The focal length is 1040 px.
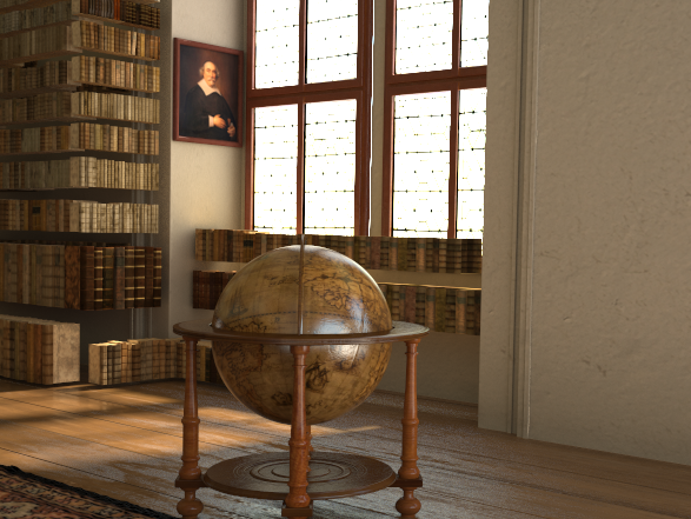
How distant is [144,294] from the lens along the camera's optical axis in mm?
10254

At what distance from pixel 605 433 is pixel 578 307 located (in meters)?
0.89

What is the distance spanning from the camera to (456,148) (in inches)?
356

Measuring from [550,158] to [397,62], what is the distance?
2.72 metres

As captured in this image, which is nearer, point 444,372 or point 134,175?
point 444,372

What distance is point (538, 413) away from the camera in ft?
24.2

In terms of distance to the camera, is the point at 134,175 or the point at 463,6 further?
the point at 134,175

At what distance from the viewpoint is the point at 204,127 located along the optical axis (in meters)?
10.8

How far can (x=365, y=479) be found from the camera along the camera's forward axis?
5.14 metres

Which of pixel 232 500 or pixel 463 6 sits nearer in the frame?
pixel 232 500

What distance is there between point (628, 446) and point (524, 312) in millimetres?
1226

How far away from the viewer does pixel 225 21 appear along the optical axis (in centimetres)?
1093

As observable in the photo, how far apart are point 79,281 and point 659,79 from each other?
5.63m

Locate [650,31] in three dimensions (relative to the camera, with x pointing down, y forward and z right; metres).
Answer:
(-1.51, 6.77, 2.00)

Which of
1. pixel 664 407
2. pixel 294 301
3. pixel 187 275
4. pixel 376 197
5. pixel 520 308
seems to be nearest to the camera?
pixel 294 301

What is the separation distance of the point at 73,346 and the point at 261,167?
2613 mm

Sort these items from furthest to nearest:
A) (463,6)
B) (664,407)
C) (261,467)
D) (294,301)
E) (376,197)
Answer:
(376,197), (463,6), (664,407), (261,467), (294,301)

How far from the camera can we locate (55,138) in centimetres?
1013

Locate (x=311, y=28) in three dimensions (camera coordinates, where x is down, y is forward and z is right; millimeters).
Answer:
(-2257, 10394, -324)

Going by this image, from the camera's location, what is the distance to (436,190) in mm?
9296

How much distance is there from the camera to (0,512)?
5336 mm

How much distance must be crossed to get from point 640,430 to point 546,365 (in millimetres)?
846

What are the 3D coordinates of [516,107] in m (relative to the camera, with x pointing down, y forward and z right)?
(-1.11, 7.60, 1.25)
